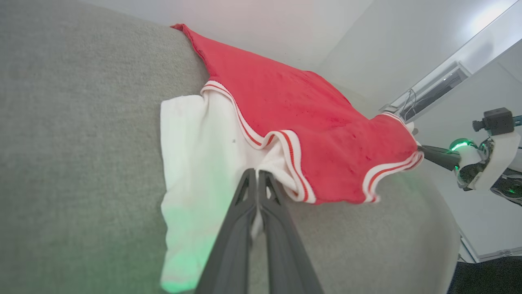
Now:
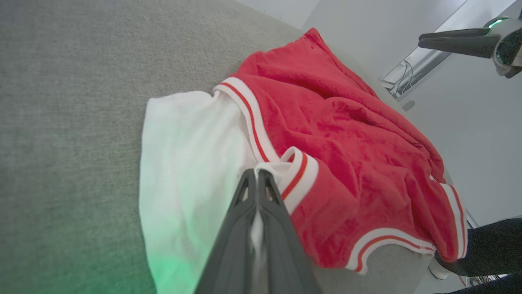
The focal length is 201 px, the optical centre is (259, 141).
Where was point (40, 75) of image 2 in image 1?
[163, 232]
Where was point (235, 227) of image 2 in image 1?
on the gripper
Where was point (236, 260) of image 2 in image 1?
on the gripper
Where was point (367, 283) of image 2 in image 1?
out of view
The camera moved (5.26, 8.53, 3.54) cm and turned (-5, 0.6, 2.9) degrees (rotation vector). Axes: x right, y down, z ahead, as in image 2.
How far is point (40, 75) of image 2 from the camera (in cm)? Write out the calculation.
In image 1: (163, 232)
Lens distortion: too large to triangulate
Depth ≈ 9.7 cm
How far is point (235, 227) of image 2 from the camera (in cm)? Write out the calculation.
In image 1: it moves with the camera, so can't triangulate
Depth ≈ 6.6 cm
